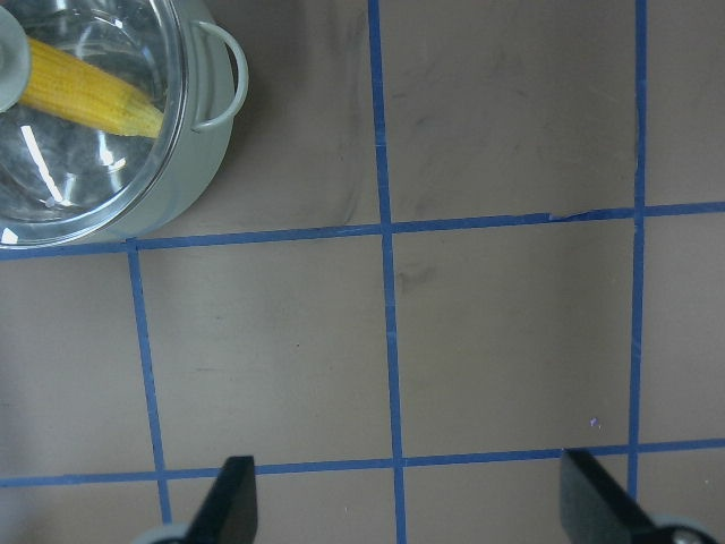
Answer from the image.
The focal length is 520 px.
<question>How far left or right of the fingertips is the lid near (88, 125)? I need it in centimetres.</question>
<answer>Left by 23.3 centimetres.</answer>
<question>how far do I still have to push forward to be even with the lid near (88, 125)
I need it in centimetres.</question>
<answer>27.2 centimetres.</answer>
<question>From fingertips to the corn, what's the distance? I need it in centimetres.</question>
<answer>39.5 centimetres.</answer>
<question>Teleop check: in the wrist view, should I jog up or down to line up with the lid near (88, 125), and how far? I need it in centimetres.</question>
<answer>Up by 15.1 centimetres.</answer>
